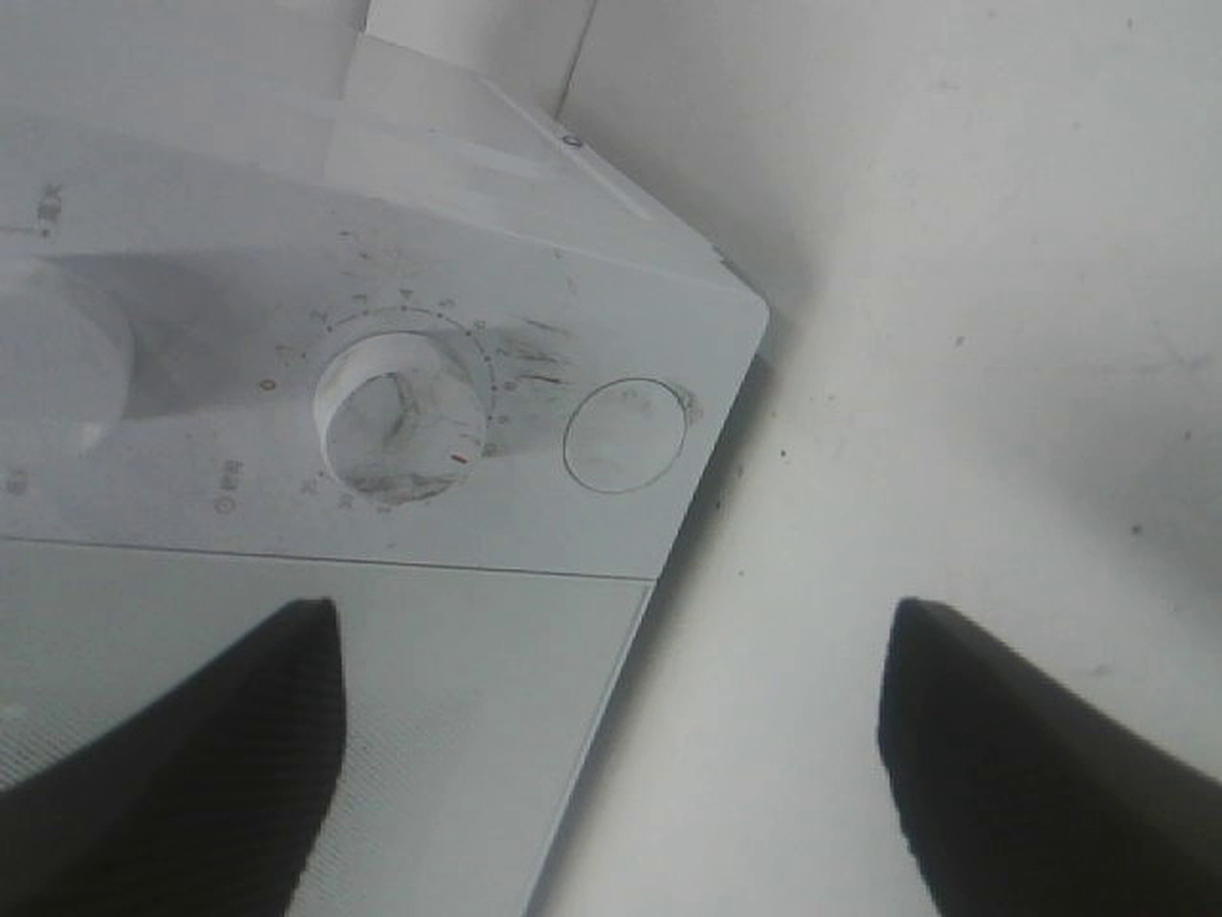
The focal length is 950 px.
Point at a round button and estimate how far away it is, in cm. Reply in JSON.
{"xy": [625, 434], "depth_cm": 25.6}
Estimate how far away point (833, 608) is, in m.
0.242
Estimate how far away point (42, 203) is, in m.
0.182
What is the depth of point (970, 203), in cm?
22.2
